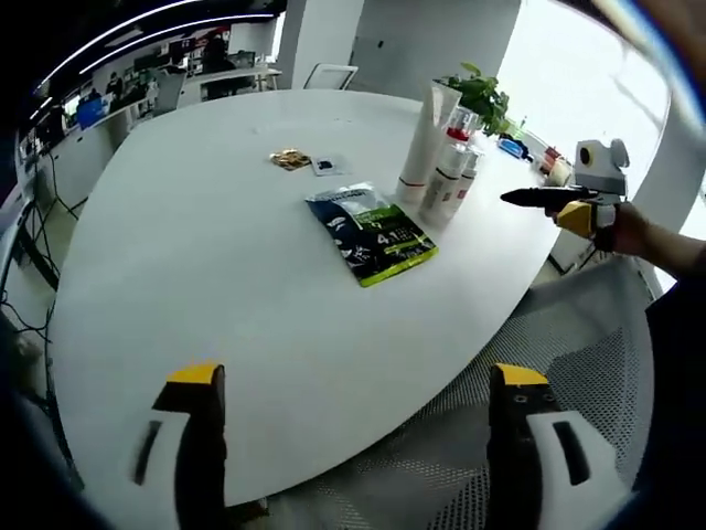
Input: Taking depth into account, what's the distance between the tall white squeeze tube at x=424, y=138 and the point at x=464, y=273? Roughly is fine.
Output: around 18 cm
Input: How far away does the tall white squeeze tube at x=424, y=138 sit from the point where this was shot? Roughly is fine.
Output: around 27 cm
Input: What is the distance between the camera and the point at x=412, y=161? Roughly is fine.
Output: around 30 cm
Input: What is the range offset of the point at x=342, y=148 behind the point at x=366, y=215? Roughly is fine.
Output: around 14 cm
